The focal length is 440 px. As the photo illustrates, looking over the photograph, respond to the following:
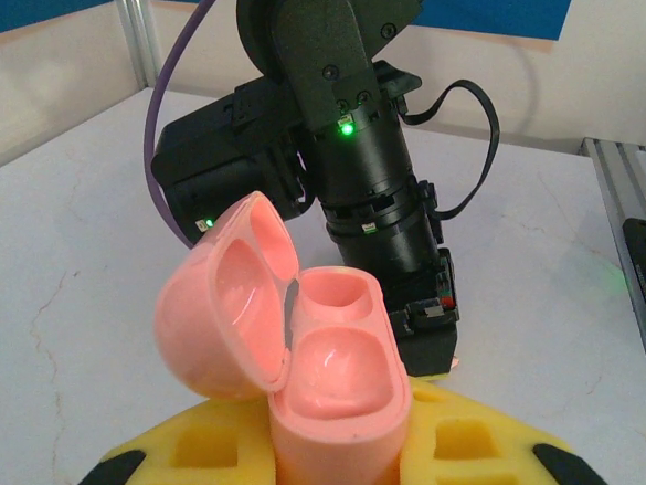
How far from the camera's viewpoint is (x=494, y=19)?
569mm

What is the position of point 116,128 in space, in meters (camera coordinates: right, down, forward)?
(-0.295, -0.162, 0.622)

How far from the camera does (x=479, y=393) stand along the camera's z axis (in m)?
0.304

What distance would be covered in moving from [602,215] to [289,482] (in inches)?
20.38

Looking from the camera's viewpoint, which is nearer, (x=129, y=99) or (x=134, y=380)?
(x=134, y=380)

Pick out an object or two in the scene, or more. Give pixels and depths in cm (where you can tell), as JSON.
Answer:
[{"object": "charging case", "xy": [337, 400], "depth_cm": 6.5}, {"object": "lid", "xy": [226, 308]}]

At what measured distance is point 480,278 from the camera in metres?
0.393

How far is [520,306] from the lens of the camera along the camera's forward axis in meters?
0.367

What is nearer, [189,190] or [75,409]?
[189,190]

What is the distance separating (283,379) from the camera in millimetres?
64

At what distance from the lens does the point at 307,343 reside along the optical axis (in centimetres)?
7.5

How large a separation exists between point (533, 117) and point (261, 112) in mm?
555

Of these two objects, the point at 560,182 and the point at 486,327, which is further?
the point at 560,182

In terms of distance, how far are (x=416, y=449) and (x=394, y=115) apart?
0.187 metres

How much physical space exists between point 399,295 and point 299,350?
0.575 feet

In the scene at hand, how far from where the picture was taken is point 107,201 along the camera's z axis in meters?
0.483

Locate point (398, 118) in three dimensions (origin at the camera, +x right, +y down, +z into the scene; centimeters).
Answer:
(3.9, -6.4, 22.4)

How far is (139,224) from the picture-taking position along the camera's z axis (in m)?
0.452
